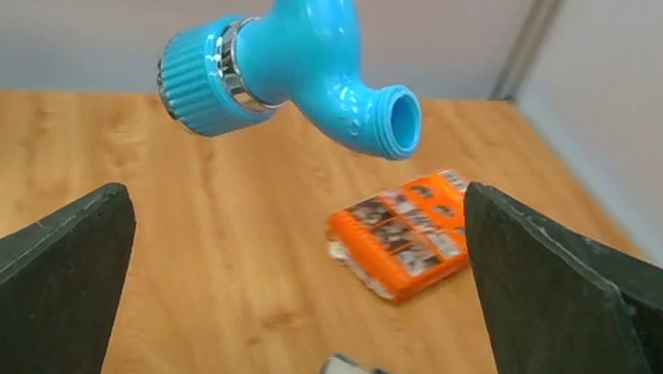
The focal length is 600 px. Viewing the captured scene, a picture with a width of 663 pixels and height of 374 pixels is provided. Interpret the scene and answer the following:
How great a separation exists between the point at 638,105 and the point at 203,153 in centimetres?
50.3

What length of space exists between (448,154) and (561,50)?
23.7 centimetres

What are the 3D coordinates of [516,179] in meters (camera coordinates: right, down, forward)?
(0.220, -0.011, 0.724)

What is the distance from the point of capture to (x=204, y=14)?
690 mm

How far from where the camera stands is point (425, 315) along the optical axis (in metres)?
0.538

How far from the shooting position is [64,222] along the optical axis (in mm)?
112

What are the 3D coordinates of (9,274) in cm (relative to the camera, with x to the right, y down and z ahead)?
(-4.8, 1.3, 8.8)

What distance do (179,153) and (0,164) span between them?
0.169 m

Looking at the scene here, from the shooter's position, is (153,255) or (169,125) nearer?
(153,255)

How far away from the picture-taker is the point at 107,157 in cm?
58.7

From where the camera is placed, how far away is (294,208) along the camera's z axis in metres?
0.598

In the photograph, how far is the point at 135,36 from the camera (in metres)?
0.684

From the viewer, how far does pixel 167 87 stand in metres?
0.187

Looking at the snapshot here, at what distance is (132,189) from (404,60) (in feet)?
1.400

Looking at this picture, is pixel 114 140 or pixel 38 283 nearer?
pixel 38 283

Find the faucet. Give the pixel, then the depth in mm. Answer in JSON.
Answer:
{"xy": [310, 36], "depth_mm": 161}

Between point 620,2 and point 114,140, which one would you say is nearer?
point 114,140

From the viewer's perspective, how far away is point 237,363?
1.503 ft
